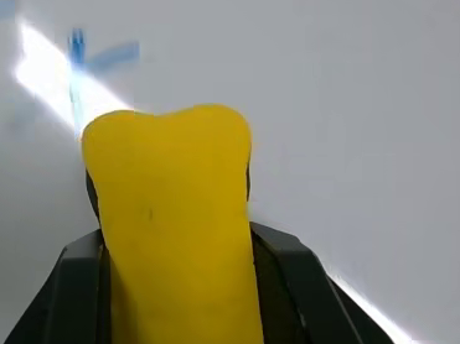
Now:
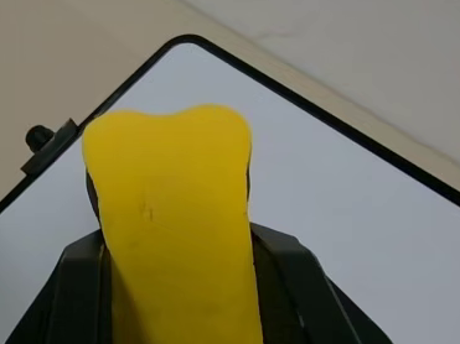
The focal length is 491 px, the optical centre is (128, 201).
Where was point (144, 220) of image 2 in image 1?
moved
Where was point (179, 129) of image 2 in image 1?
moved
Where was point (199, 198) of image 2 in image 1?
moved
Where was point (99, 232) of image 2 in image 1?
on the gripper
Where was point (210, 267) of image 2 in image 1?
moved
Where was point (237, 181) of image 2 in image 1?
moved
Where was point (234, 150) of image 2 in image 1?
moved
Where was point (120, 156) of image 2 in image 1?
moved
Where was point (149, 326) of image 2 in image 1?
moved
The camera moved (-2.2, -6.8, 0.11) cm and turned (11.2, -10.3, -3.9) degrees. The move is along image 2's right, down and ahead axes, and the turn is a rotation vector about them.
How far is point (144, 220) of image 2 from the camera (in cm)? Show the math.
Match in image 1: it moved, so can't triangulate
Depth ~ 8.9 cm
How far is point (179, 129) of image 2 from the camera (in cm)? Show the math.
Match in image 1: it moved, so can't triangulate
Depth ~ 9.7 cm
